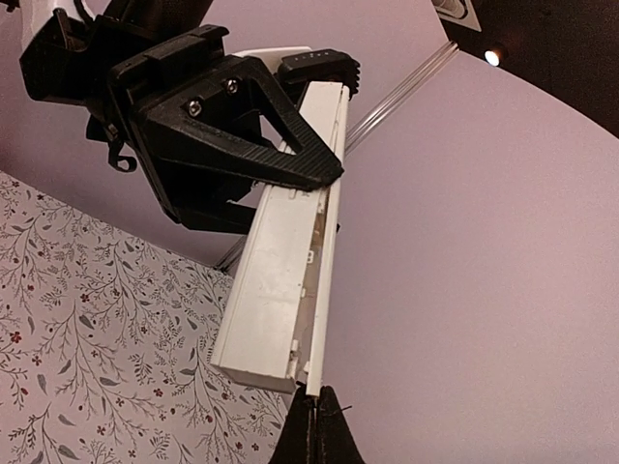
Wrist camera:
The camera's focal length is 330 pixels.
Say whether pixel (179, 260) sits closer to the lens than pixel (53, 299) does. Reply YES or NO.
NO
Length of the straight line joining pixel (140, 369) and pixel (179, 260)? Roughly is fine.
It's about 361 mm.
How far away does pixel (140, 369) sit from the point where this was shot? Roughly is fine.
It's about 470 mm away.
Find the real distance, not the image one, between pixel (175, 258) and pixel (526, 17). Roughly is fine.
Estimated: 3075 mm.
Range to pixel (526, 17)? Roughly is fine.
It's 1960 mm away.
Depth reading at pixel (366, 180)? Roughly is fine.
815 mm, roughly.
Which lies at the greater depth: pixel (260, 346) or pixel (175, 258)?
Pixel (175, 258) is more distant.
